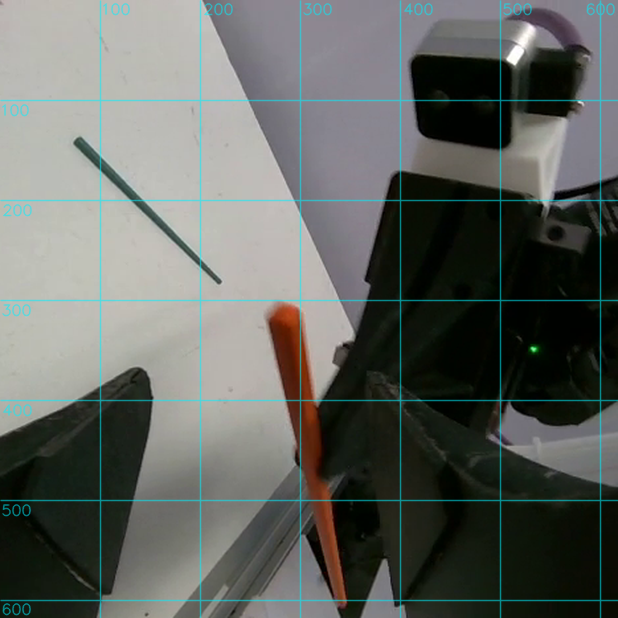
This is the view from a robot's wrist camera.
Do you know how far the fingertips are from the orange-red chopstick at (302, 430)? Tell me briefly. I'd put it at 2.0 cm.
